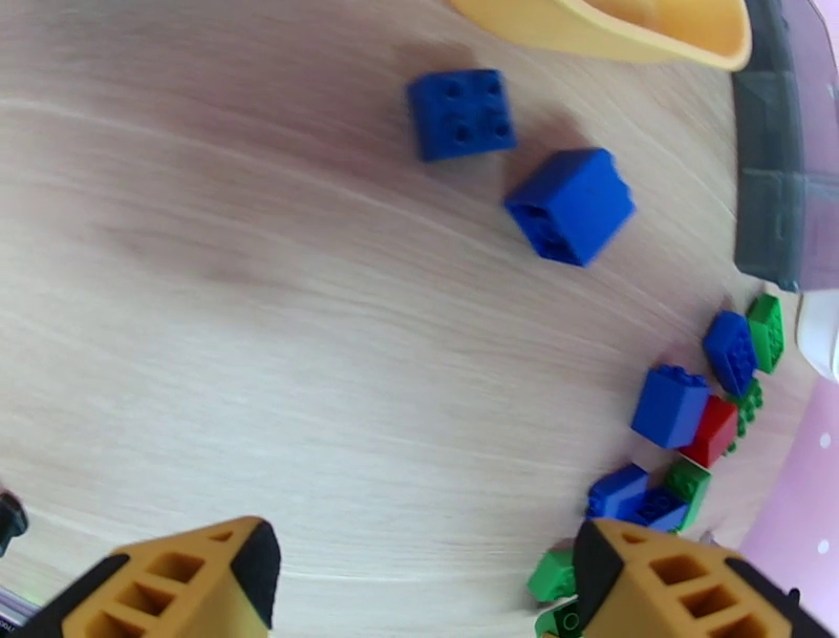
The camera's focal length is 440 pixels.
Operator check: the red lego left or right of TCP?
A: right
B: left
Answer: A
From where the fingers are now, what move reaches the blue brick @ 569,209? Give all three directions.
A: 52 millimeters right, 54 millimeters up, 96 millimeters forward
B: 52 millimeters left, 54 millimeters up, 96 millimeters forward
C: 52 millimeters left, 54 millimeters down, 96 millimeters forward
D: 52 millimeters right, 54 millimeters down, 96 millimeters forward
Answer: A
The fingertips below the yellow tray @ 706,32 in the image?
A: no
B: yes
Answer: B
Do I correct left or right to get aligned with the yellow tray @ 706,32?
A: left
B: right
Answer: B
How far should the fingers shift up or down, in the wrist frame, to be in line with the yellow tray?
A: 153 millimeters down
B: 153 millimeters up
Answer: B
